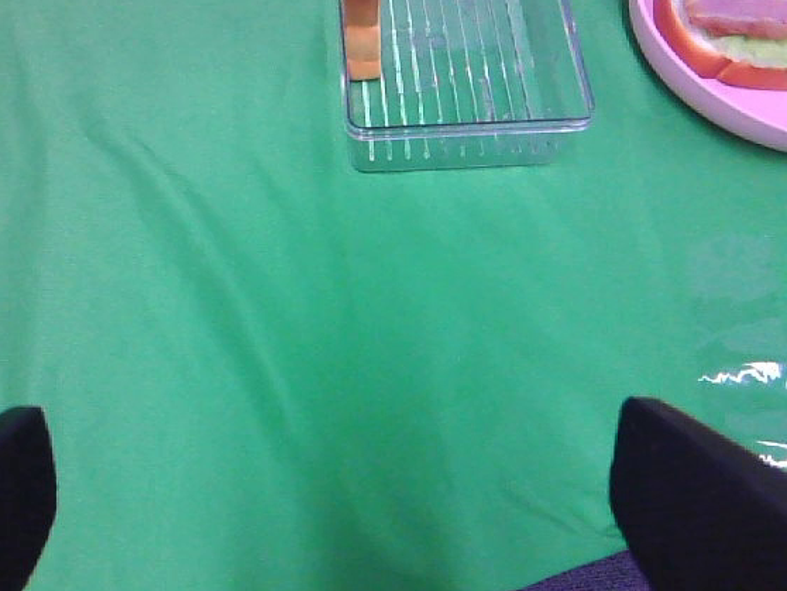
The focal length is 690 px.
How far do the arm's fingertips sit from the plate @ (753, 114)?
(A) 37.5 cm
(B) 21.0 cm
A
Looking down the gripper's axis, how far ahead of the tips is the bacon @ (725, 6)?
(A) 21.2 cm
(B) 34.6 cm
B
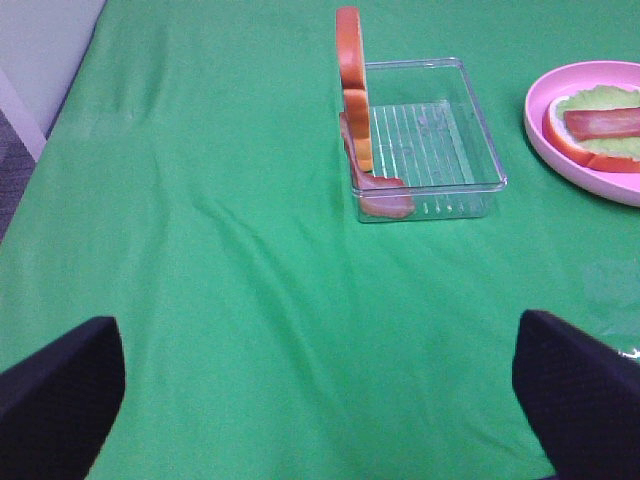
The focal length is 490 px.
How far do the arm's fingertips sit from the plate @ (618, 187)?
(A) 27.2 cm
(B) 95.5 cm
(C) 62.8 cm
(D) 41.3 cm
D
